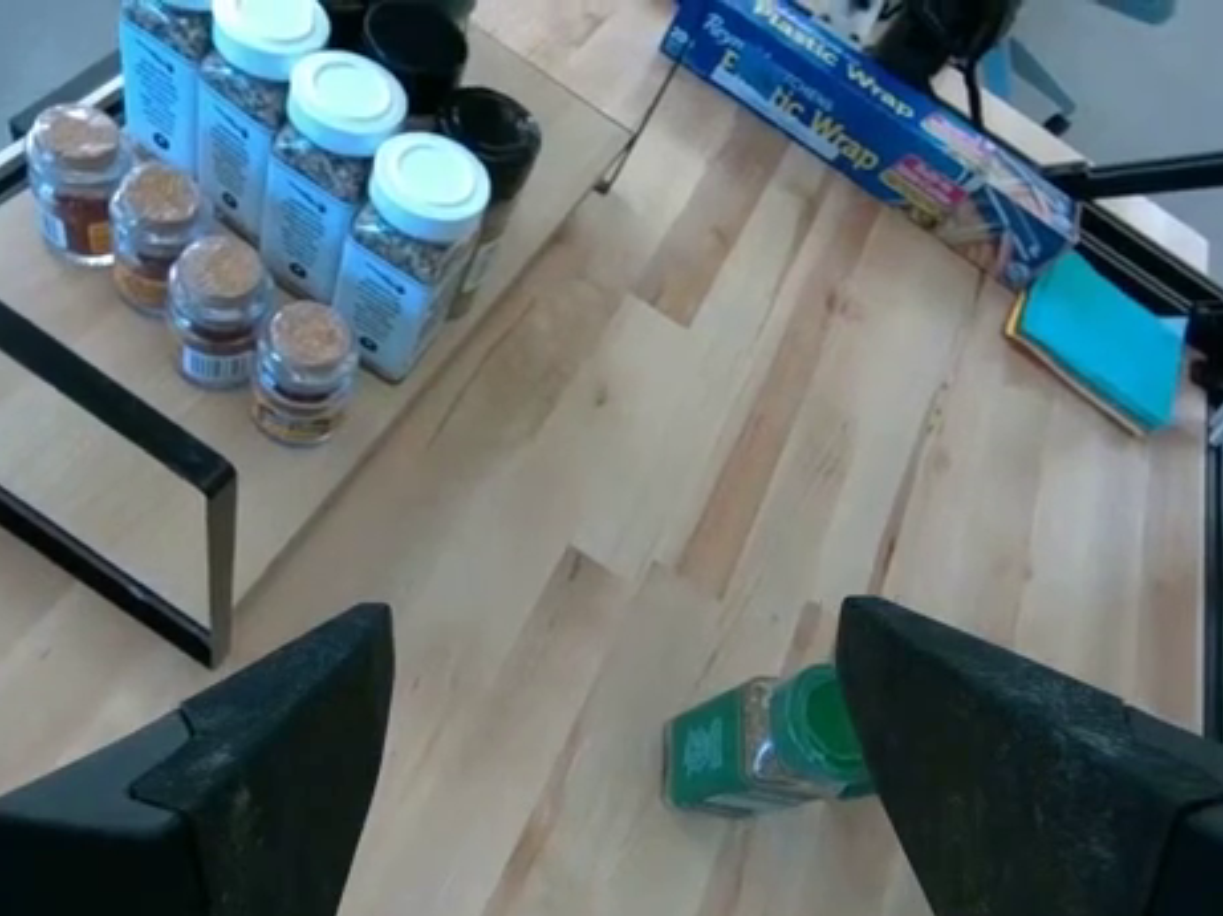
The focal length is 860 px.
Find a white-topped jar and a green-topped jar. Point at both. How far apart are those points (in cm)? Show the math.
White-topped jar: at (431, 187), depth ≈ 32.1 cm
Green-topped jar: at (762, 747), depth ≈ 33.4 cm
Difference in the image plane ≈ 24.9 cm
Depth difference = 33.4 - 32.1 = 1.3 cm
Straight-line distance = sqrt(difference in the image plane^2 + depth difference^2) = sqrt(24.9^2 + 1.3^2) = 24.9 cm
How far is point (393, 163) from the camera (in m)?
0.322
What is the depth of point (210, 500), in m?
0.217
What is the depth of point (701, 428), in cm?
51.7
